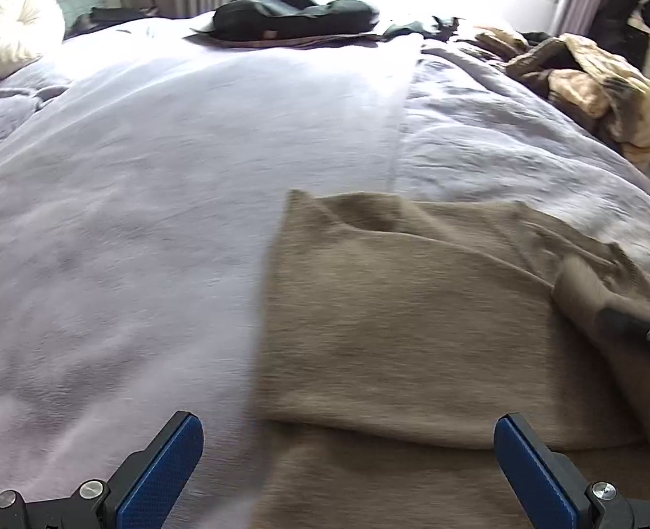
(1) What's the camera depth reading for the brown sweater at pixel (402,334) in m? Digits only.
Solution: 0.184
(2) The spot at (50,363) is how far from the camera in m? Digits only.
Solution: 0.155
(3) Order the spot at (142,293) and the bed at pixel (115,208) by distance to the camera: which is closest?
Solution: spot at (142,293)
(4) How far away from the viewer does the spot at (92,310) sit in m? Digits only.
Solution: 0.183
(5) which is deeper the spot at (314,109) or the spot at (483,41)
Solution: spot at (483,41)
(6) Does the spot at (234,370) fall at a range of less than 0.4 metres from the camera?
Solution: Yep.
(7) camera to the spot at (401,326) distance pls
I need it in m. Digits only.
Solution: 0.187
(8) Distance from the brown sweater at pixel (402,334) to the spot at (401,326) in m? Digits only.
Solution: 0.005
